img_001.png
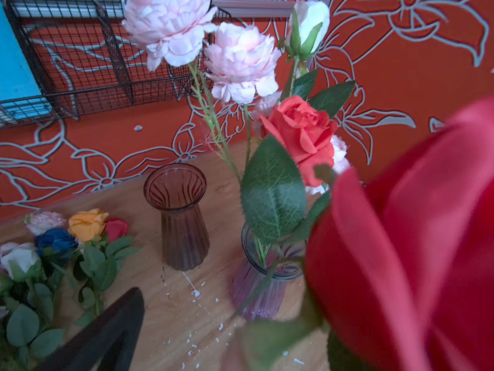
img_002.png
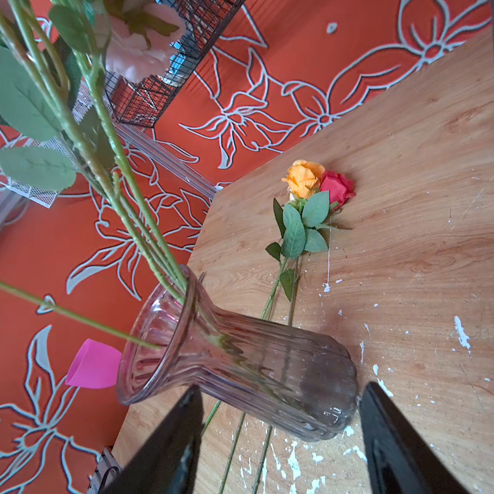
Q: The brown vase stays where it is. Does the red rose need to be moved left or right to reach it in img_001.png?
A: left
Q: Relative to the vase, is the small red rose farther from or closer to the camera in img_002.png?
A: farther
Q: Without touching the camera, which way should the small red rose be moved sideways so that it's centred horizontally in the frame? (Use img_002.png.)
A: left
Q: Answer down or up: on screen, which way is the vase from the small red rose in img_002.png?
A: down
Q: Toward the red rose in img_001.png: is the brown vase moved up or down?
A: up
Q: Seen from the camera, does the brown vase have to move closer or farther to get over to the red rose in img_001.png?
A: closer
